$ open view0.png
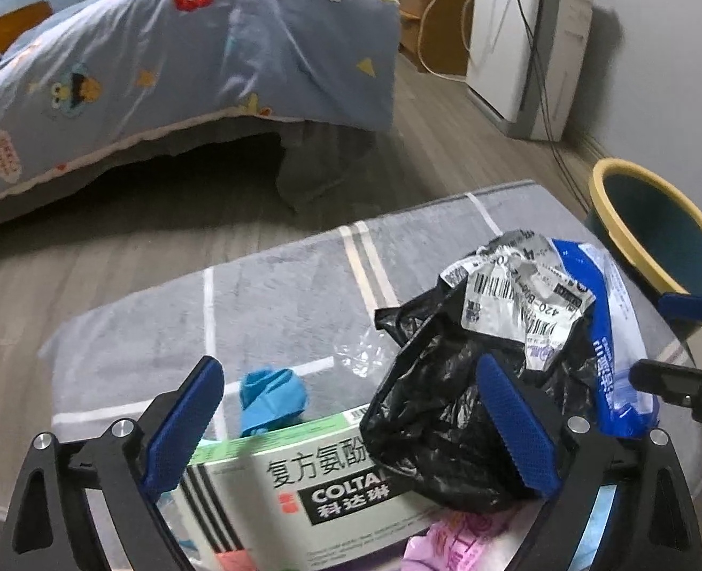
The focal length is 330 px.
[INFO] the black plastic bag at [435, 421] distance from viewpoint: 12.3 centimetres
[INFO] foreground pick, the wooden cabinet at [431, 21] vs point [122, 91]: point [122, 91]
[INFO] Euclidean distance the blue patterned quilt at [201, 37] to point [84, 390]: 53.6 centimetres
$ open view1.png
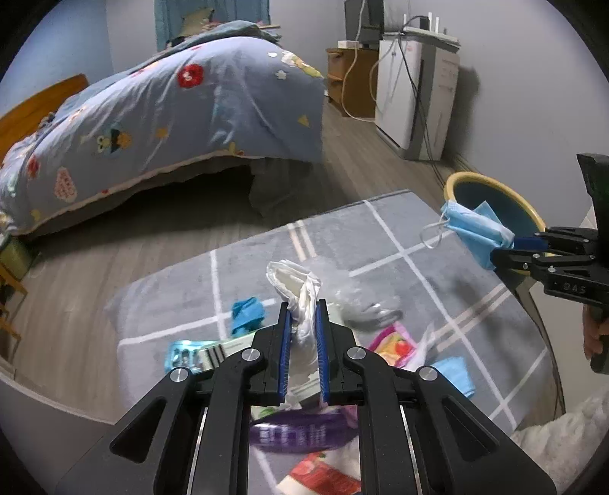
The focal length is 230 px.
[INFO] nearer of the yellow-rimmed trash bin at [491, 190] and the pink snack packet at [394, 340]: the pink snack packet
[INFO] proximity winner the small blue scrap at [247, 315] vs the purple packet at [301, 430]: the purple packet
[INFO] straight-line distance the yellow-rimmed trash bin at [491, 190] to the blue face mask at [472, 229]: 33.7 centimetres
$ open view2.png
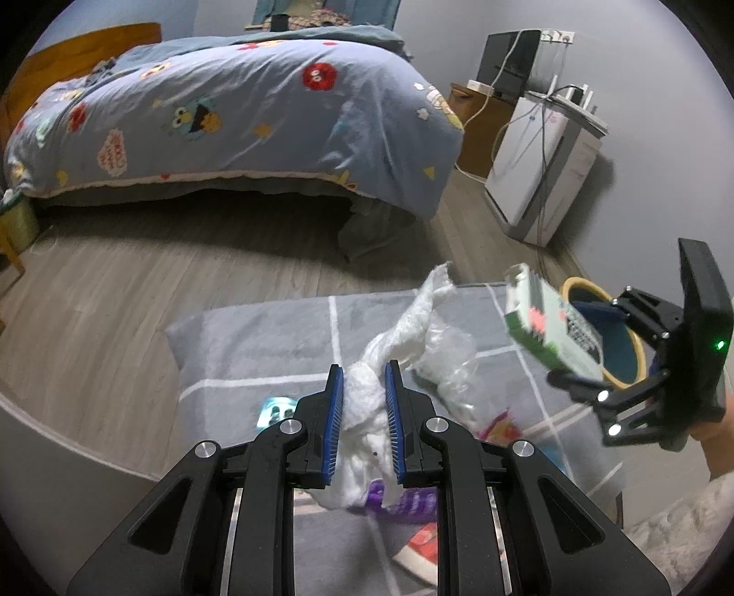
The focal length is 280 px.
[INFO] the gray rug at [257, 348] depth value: 28.6 centimetres
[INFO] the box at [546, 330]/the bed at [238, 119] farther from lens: the bed
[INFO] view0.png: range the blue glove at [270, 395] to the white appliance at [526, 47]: 99.8 centimetres
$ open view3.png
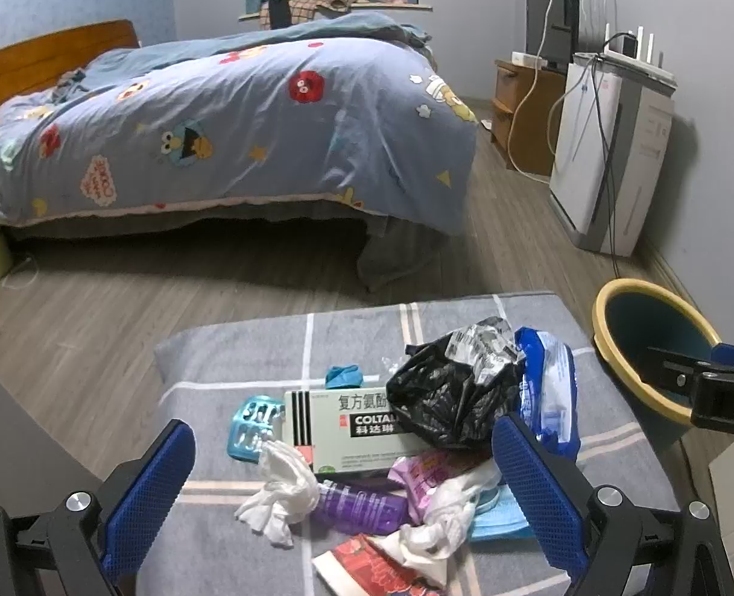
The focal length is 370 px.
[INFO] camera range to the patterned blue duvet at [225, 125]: 71.9 centimetres
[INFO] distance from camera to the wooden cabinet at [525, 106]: 135.0 centimetres
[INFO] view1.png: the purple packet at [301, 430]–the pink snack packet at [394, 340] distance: 12.4 centimetres
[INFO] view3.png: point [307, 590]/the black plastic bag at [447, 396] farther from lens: the black plastic bag at [447, 396]
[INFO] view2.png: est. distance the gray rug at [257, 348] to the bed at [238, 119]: 55.4 centimetres
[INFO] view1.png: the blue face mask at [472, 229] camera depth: 18.5 centimetres
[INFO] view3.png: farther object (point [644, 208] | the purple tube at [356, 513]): point [644, 208]
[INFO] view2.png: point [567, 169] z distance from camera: 77.4 centimetres
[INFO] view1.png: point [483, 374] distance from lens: 17.8 centimetres
